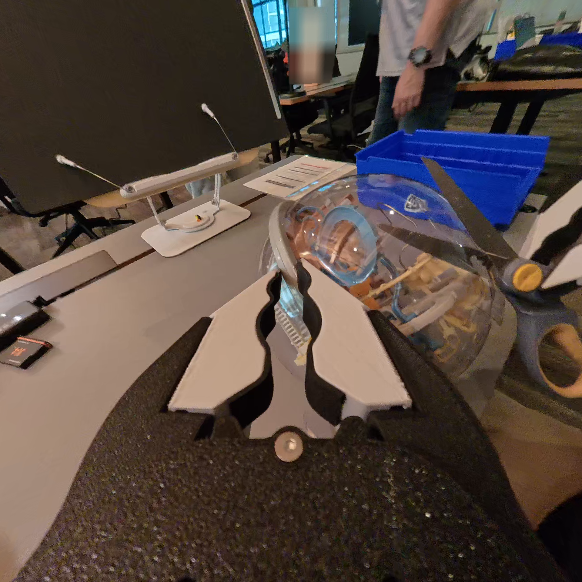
The yellow pivot at 527,277 sits 14.6 centimeters from the camera.
From the viewpoint of this photo, point 536,213 is 46.0 centimeters away.
The distance of the grey counter at 94,315 from the yellow pivot at 527,277 is about 52.8 centimeters.
In this image, the depth of the grey counter at 94,315 is roughly 39.8 centimeters.
The real-world distance between point 287,364 and point 196,345 is approximately 22.6 centimeters.
